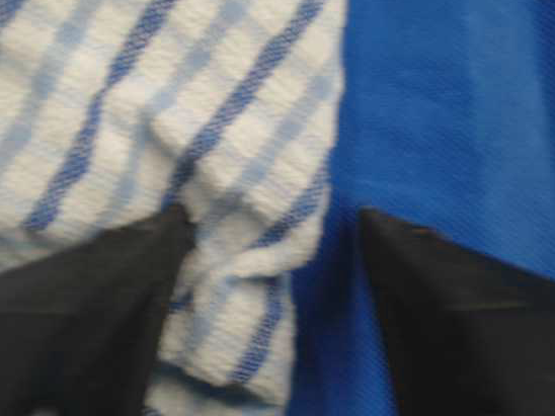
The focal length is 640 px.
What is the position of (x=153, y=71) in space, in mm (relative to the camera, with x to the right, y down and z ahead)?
(-29, -31, 147)

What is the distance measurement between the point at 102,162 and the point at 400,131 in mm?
75

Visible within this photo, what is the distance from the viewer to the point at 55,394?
91 millimetres

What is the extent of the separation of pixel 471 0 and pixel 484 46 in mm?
13

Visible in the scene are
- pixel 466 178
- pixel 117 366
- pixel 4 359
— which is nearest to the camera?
pixel 4 359

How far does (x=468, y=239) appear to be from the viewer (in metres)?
0.164

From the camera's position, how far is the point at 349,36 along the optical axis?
168 millimetres

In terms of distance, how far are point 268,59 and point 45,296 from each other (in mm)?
77

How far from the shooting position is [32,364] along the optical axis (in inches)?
3.51

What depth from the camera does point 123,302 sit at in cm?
11.8

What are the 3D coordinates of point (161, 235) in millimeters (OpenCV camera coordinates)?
(-25, 6, 140)

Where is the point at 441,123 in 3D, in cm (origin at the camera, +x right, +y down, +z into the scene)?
(4.2, -2.2, 16.8)

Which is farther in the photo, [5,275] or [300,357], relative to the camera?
[300,357]

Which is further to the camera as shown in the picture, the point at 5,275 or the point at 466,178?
the point at 466,178

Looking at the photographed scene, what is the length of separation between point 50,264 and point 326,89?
0.074m

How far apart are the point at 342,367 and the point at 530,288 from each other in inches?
2.82

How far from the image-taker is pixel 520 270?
0.111 m

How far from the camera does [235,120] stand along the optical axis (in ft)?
0.480

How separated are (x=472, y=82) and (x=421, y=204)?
35mm

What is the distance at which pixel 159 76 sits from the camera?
14.7 centimetres

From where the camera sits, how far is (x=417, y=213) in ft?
0.541

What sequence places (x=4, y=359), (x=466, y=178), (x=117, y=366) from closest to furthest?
1. (x=4, y=359)
2. (x=117, y=366)
3. (x=466, y=178)
